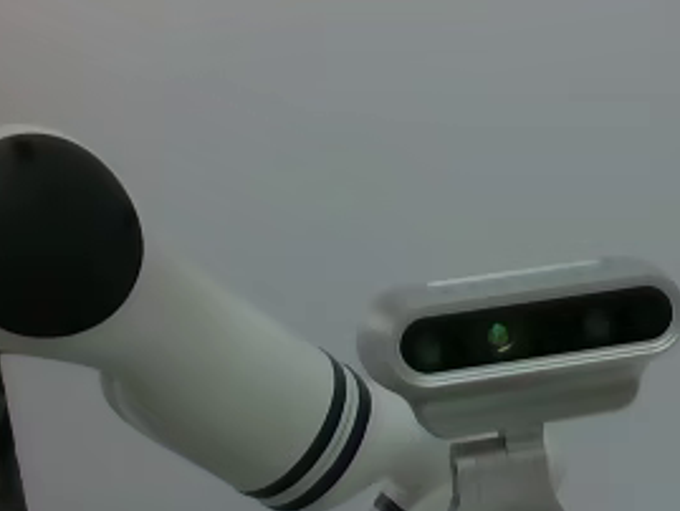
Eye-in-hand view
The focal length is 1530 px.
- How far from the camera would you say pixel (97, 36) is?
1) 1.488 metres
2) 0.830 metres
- 2)
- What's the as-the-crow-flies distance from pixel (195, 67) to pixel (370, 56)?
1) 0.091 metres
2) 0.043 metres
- 1)
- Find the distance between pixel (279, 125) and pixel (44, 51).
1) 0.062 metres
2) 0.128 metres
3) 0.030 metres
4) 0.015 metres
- 2)
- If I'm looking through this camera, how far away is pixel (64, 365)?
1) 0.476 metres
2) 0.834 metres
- 2)
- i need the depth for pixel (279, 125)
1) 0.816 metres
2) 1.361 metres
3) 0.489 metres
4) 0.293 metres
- 1)
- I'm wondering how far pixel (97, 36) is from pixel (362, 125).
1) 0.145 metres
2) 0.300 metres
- 1)
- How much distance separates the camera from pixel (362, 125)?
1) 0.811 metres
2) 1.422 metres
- 1)
